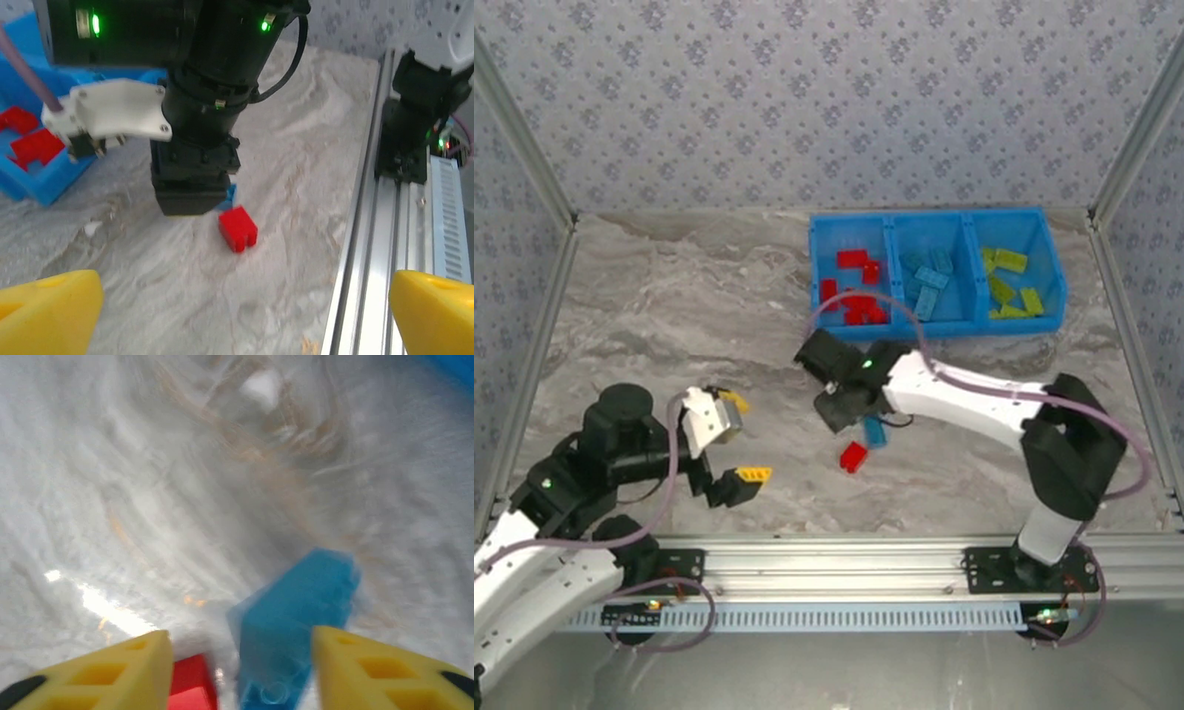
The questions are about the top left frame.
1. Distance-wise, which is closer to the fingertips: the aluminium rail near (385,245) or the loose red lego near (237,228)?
loose red lego
